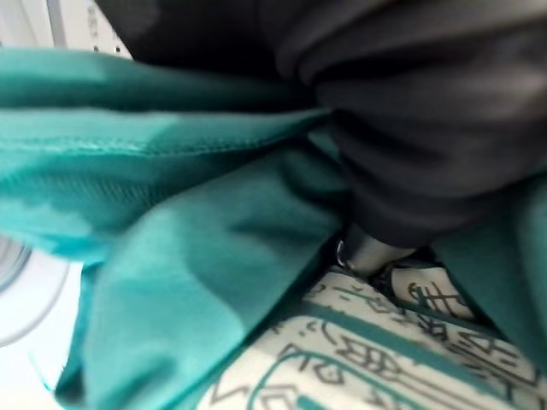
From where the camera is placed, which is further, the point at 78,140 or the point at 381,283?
the point at 381,283

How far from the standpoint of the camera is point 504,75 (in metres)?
0.037

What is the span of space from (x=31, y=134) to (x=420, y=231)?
89 millimetres

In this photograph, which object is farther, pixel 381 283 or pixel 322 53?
pixel 381 283

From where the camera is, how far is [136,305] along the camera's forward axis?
63 millimetres

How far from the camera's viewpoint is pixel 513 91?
38 millimetres

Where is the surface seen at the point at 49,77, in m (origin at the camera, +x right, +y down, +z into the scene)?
(-0.054, -0.034, 0.063)

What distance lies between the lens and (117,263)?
6.3 cm

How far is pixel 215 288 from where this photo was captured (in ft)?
0.217

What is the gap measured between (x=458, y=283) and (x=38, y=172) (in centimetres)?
10.8

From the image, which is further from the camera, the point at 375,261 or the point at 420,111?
the point at 375,261

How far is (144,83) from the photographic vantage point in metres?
0.068

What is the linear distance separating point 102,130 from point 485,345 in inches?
4.00

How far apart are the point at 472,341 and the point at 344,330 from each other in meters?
0.031

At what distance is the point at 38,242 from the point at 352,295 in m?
0.086

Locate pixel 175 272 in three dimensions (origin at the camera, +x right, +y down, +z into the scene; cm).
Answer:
(-2.5, 1.3, 6.5)

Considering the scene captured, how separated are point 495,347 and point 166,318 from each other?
7.6cm

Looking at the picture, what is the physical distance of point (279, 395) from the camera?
1.91 inches

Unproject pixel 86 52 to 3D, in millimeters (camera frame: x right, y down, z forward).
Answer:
(-47, -41, 66)

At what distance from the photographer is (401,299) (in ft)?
0.260

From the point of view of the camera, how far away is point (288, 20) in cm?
4.7
